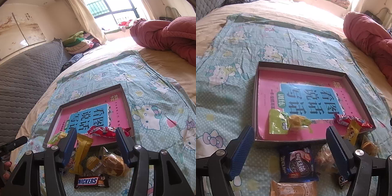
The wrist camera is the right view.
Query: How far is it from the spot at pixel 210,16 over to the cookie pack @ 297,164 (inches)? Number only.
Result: 32.4
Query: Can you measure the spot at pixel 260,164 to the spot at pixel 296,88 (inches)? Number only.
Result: 8.4
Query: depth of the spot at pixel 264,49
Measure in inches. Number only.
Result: 16.5
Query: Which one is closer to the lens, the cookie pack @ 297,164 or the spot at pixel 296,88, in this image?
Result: cookie pack @ 297,164
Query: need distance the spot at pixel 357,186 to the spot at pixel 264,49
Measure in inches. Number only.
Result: 17.9
